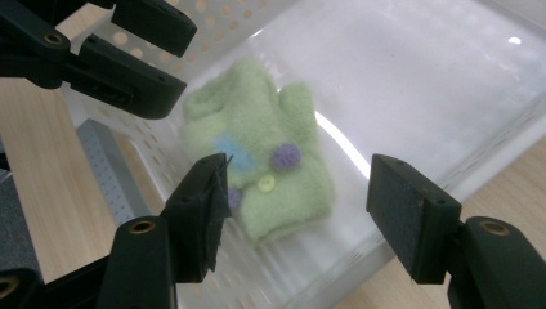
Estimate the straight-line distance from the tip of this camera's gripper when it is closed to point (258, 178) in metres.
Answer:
0.052

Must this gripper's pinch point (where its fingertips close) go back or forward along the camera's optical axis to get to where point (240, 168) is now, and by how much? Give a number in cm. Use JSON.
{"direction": "forward", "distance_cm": 4.6}

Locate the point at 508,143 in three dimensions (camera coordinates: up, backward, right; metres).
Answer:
(0.004, -0.102, 0.087)

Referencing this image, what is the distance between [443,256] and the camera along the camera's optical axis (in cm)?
7.1

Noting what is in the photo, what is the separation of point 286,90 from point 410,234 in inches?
4.89

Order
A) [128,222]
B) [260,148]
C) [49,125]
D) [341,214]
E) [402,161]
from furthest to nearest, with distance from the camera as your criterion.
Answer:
[49,125] > [341,214] > [260,148] > [402,161] > [128,222]

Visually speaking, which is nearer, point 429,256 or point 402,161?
point 429,256

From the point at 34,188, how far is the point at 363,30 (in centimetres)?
32.0

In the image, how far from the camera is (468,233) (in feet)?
0.212

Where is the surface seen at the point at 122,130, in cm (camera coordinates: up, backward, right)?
(1.6, -18.0, -9.6)

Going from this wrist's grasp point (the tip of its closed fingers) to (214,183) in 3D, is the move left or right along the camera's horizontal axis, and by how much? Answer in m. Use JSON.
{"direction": "left", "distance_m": 0.026}

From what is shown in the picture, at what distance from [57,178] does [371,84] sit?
281 millimetres

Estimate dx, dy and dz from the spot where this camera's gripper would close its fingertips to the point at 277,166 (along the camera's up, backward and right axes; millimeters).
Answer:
(2, -41, -6)

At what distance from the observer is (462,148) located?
17.8cm

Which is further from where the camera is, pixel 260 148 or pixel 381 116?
pixel 381 116

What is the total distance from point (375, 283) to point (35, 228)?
0.274m

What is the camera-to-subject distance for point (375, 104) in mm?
201

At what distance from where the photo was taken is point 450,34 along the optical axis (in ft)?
0.672

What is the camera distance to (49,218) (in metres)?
0.237

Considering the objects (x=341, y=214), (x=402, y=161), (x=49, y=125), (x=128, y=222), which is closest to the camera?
(x=128, y=222)

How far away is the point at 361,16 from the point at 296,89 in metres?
0.106

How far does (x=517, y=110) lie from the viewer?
17.7cm

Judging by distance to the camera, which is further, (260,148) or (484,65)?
(484,65)

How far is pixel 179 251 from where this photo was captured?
7.0cm

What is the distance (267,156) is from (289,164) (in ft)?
0.041

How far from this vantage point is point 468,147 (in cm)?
17.7

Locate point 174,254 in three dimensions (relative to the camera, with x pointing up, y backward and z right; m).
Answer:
(-0.024, -0.067, -0.023)
